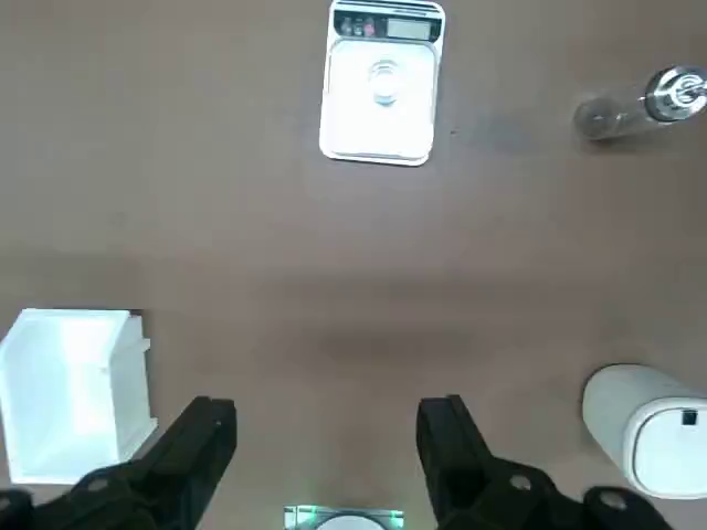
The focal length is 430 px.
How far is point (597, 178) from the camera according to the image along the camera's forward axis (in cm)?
59.3

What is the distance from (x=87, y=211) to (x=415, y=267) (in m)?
0.491

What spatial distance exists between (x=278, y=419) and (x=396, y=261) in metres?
0.314

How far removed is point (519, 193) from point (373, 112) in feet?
0.767

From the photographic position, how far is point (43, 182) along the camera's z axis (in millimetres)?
621

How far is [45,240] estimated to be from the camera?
63.7 cm

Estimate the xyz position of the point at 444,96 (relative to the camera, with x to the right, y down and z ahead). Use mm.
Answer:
(119, -236, 580)

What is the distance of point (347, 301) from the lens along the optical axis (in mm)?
638

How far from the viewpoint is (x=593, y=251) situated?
612 mm

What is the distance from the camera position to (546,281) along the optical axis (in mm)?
623

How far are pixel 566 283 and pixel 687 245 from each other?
17.7 centimetres

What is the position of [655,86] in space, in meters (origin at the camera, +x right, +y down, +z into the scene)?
(0.299, -0.183, 0.423)

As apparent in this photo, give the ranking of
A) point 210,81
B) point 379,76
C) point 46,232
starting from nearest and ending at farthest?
point 379,76, point 210,81, point 46,232

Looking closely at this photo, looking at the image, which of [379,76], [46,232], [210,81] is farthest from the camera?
[46,232]

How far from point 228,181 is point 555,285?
1.633ft

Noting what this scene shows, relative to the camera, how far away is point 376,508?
703 millimetres

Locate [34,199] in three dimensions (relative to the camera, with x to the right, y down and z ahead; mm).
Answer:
(-476, -104, 626)

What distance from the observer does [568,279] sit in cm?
62.2

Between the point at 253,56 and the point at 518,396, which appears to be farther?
the point at 518,396

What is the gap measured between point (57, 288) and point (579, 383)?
2.670 feet

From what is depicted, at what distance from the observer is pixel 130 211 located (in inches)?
24.57

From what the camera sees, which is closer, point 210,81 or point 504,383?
point 210,81

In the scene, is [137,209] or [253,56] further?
[137,209]
